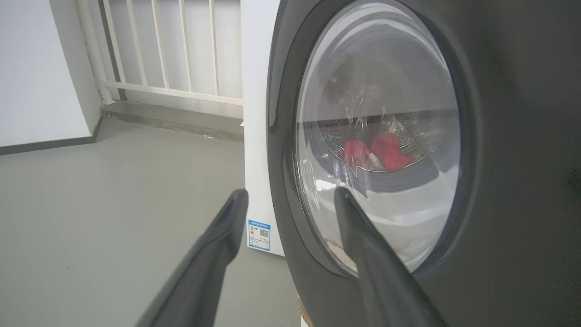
1. How far back from the lens is the blue label located at <259, 234>? Reply in plain English.
Maybe 66.0 cm.
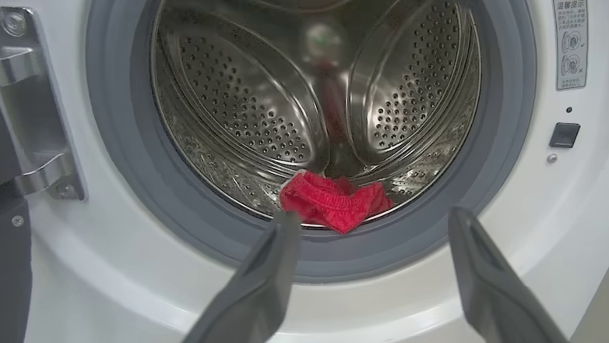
2. How far back from the lens is pixel <91, 195>? Reply in plain English.
Maybe 33.8 cm.
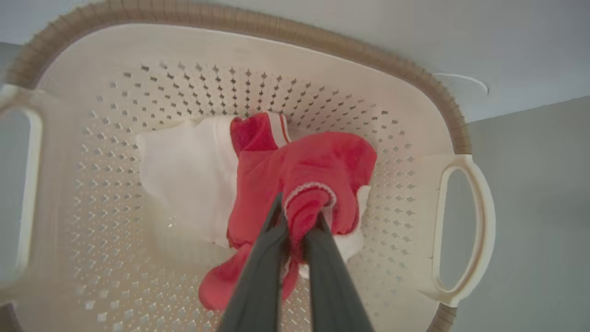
3. How far back from the lens is pixel <70, 25>? Reply in plain English.
Maybe 13.9 cm.
